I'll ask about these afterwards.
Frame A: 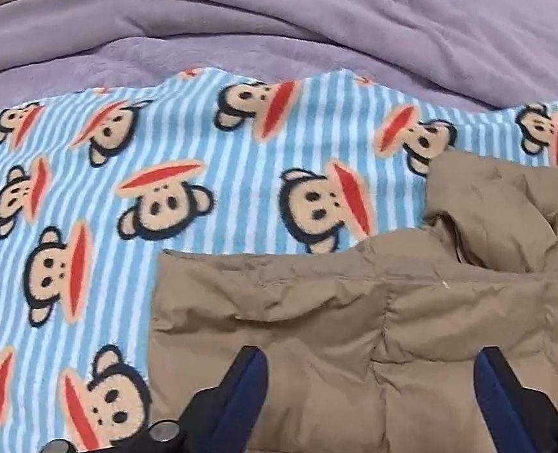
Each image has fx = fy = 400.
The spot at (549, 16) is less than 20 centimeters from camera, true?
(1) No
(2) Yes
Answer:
1
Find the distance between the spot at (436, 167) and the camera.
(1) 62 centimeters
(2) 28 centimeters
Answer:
2
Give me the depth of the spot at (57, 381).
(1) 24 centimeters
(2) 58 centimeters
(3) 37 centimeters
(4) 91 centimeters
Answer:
1
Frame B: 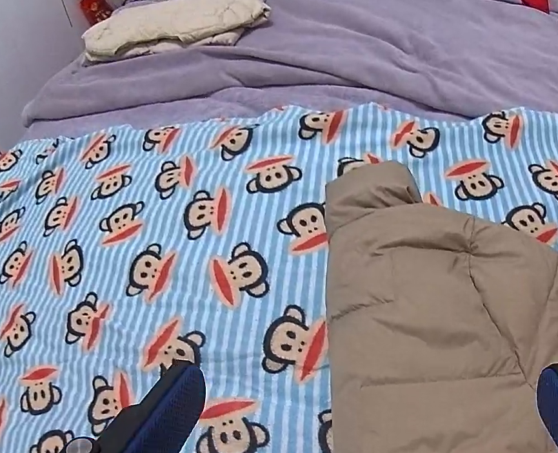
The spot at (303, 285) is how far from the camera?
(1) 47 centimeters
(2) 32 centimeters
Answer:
1
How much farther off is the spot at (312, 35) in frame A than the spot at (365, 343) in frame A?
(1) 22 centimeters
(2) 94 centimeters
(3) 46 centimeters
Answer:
1
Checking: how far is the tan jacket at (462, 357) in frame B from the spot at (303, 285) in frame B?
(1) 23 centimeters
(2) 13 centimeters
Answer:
1
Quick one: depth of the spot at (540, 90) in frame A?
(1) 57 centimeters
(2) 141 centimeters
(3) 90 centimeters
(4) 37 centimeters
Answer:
4
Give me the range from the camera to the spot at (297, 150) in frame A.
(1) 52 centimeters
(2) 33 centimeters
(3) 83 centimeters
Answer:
2
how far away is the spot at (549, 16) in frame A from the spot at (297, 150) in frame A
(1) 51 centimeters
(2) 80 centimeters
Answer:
1
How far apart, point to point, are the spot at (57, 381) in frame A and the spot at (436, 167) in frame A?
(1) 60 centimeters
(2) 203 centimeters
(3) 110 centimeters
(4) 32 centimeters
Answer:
4
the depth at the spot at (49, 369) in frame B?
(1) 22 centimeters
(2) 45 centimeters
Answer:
2
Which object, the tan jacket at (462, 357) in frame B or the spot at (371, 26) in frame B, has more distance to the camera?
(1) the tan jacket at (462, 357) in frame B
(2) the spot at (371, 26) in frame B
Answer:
2
